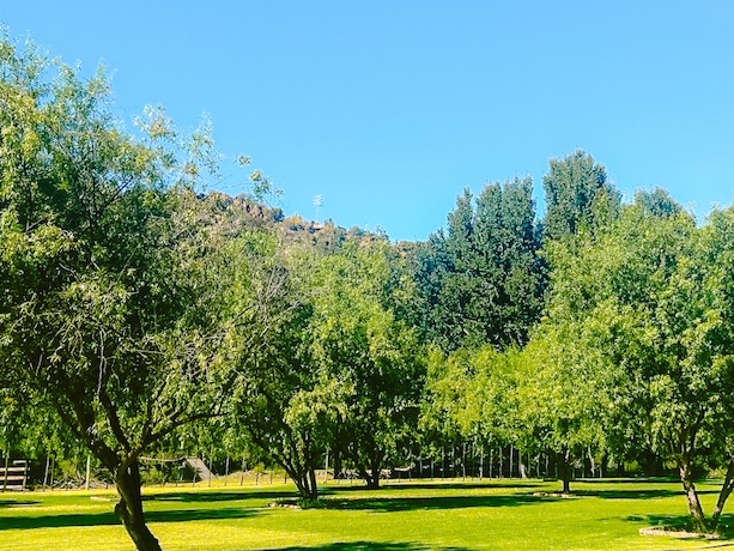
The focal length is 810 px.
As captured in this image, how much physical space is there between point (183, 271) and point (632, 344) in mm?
14968

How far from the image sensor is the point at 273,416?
1628 inches

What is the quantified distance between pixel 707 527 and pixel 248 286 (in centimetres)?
1824

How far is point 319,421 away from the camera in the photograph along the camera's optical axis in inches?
1586

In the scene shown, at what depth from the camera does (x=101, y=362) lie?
604 inches

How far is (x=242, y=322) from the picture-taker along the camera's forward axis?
58.2ft

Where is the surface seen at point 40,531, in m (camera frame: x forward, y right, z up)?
(30.78, -11.84, -9.36)

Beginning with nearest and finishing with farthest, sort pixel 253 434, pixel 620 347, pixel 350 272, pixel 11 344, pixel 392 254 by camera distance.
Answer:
pixel 11 344, pixel 620 347, pixel 253 434, pixel 350 272, pixel 392 254

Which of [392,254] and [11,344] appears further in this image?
[392,254]

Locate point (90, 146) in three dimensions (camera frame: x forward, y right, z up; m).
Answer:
(16.76, -5.38, 2.51)

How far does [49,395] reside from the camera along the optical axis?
16685 millimetres

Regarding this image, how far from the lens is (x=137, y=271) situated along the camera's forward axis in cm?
1668

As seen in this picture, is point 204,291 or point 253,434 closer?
point 204,291

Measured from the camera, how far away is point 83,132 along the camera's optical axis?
55.0 ft

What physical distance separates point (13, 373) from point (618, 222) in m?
22.8

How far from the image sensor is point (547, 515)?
3469cm

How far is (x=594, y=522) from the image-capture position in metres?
31.1

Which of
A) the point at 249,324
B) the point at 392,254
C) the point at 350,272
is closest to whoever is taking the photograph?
the point at 249,324

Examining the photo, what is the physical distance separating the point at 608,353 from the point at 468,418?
3145cm

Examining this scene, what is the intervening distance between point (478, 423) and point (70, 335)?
47.4 m

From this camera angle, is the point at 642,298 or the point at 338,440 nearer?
the point at 642,298

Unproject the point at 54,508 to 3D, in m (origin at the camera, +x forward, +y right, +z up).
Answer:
(44.96, -16.55, -12.48)

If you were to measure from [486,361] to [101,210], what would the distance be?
49.8m
